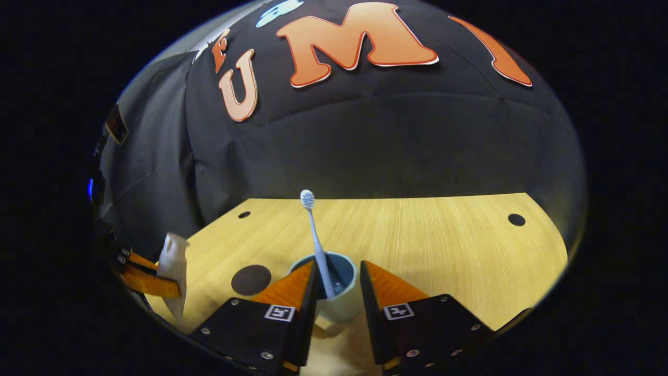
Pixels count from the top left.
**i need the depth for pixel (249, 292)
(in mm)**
Roughly 225 mm.

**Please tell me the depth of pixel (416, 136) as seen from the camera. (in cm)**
The depth is 32.2 cm.

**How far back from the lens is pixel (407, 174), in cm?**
The depth is 38.4 cm.

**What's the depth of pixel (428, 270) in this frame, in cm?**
The camera is 20.1 cm from pixel (428, 270).

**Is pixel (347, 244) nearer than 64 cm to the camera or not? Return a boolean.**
true

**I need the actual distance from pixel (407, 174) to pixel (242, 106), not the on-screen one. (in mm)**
It's about 616 mm.

